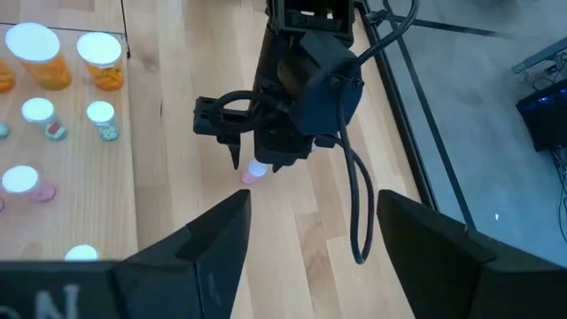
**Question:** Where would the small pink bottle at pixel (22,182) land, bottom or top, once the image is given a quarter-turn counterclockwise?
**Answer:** bottom

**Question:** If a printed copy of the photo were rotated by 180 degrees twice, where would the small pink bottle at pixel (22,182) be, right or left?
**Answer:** left

